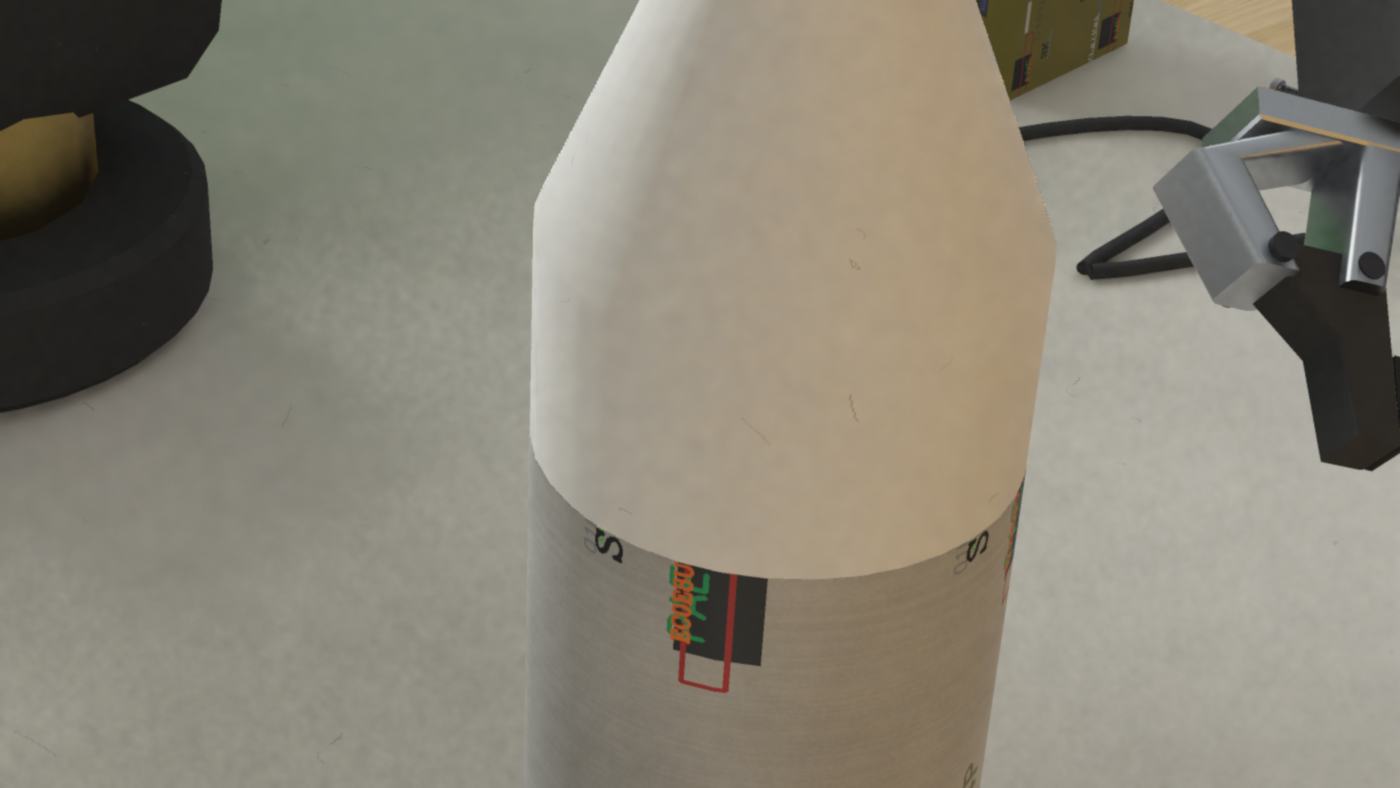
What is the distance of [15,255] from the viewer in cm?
64.2

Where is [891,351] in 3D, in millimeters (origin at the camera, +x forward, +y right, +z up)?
(330, 25, 6)

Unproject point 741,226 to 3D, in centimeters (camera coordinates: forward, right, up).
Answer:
(32.6, 0.5, 2.2)

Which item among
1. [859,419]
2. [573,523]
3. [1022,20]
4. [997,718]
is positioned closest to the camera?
[859,419]

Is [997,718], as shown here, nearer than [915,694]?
No

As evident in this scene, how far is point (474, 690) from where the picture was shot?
558mm

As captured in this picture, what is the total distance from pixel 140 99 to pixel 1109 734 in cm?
40.5

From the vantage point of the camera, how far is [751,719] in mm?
361

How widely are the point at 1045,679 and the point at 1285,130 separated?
0.218 meters

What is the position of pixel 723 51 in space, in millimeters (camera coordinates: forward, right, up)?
(325, 3, 45)

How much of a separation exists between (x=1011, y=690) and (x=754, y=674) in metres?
0.222

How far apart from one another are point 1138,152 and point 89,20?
34.7cm

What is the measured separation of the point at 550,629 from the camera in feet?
1.237

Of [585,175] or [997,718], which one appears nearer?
[585,175]

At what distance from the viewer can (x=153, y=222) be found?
0.661 m

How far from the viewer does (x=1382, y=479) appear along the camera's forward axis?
25.55 inches

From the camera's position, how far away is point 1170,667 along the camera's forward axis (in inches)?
22.73

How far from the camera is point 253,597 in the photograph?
1.910 ft

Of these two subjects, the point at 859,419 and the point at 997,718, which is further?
the point at 997,718

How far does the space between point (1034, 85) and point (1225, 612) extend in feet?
0.950

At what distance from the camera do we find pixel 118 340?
0.651m

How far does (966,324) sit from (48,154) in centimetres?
38.0

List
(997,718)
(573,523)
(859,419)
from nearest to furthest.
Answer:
(859,419) < (573,523) < (997,718)
